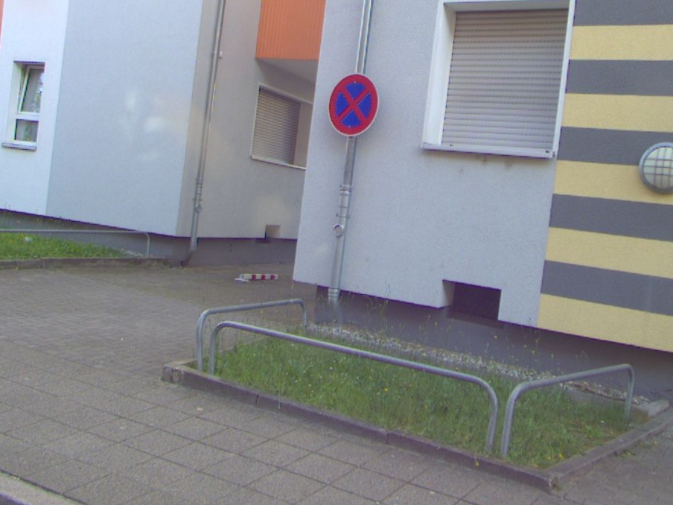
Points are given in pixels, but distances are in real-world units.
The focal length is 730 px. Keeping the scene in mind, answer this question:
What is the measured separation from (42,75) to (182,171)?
420 centimetres

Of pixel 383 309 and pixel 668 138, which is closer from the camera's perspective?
pixel 668 138

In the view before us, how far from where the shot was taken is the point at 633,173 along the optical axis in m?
5.92

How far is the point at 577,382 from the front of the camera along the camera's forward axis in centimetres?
617

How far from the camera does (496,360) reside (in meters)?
6.46

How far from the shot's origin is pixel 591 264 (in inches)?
240

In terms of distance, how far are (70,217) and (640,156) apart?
10084 mm

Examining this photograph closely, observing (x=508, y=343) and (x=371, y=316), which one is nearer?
(x=508, y=343)

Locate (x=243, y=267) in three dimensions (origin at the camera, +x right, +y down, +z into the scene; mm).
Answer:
(-1710, 258, 13752)

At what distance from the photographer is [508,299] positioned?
253 inches

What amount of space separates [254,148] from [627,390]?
9474mm

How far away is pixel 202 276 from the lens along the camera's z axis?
11766mm

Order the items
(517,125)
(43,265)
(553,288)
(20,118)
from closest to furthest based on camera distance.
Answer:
(553,288) < (517,125) < (43,265) < (20,118)

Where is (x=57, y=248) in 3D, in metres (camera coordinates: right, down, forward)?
(-4.14, -0.07, 11.09)

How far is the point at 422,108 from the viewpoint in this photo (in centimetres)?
687

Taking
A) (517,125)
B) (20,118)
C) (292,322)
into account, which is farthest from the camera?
(20,118)

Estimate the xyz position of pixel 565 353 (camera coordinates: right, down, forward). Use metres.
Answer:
(1.98, 0.83, 6.31)

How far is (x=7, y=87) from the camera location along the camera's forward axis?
13677 millimetres

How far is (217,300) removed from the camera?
9.50 metres

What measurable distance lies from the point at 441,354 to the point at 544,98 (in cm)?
243

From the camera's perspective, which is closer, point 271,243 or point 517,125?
point 517,125

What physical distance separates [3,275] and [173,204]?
10.2 feet

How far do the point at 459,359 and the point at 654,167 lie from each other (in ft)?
7.59
